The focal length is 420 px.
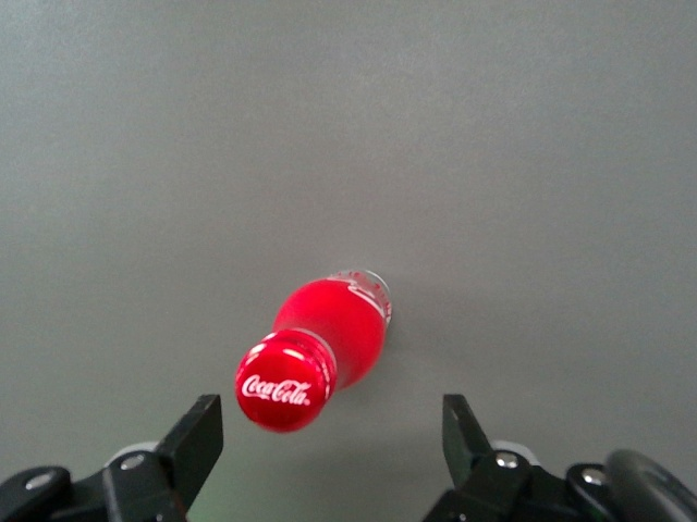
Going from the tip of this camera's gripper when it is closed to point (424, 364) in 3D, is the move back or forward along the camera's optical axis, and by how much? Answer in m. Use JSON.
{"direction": "forward", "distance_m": 0.147}

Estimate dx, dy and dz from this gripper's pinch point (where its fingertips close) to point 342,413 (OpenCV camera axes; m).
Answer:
(0.002, 0.059, 0.154)

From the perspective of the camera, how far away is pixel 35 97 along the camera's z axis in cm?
32.6

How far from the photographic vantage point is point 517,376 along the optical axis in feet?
0.97

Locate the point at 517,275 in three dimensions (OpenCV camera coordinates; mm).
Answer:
(116, 10, 294)

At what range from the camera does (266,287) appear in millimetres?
312

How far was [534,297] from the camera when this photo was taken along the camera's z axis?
0.964 ft

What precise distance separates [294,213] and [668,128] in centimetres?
26.4

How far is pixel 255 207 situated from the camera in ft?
1.02

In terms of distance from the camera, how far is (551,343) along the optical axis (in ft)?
0.96

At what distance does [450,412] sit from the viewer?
0.12 metres

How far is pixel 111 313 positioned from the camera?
0.33 metres

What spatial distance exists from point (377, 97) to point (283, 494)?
0.995 feet

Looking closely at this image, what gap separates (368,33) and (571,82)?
0.15m

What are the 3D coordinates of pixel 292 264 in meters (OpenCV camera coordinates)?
(-0.045, 0.002, 0.309)

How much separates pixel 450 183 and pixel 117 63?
0.882ft

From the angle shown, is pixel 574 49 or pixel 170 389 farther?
pixel 170 389

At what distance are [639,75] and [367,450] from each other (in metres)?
0.33

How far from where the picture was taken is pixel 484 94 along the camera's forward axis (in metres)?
0.29

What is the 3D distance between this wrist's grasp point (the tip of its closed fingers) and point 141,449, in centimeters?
6.6

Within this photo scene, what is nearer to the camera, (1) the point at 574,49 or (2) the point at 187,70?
(1) the point at 574,49

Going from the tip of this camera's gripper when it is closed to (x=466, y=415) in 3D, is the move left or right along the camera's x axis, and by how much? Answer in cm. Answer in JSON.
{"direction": "right", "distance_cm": 4.3}

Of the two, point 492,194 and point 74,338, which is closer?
point 492,194

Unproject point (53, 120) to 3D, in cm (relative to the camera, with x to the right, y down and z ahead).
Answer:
(-23.4, -11.1, 32.5)

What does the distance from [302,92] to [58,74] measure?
19.5 centimetres
